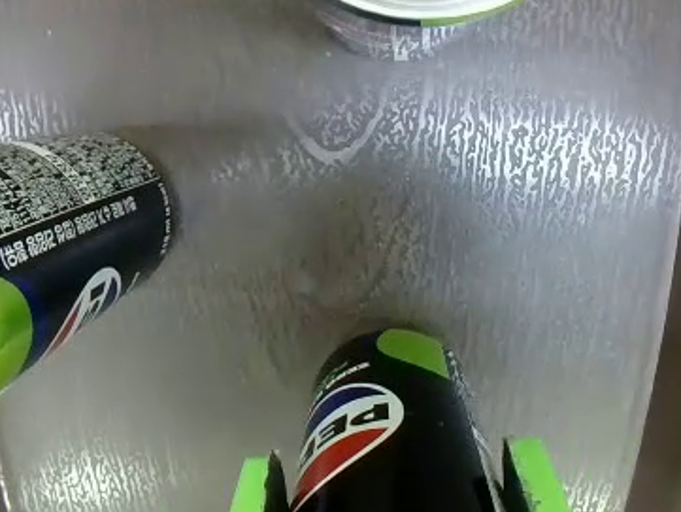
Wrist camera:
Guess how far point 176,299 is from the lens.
Estimated at 224 mm.
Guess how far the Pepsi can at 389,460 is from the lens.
Estimated at 130 mm.
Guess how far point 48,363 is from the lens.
Estimated at 233 mm.
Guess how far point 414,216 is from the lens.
Estimated at 212 mm.
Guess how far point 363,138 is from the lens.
Estimated at 207 mm.
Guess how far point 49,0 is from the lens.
Estimated at 200 mm.
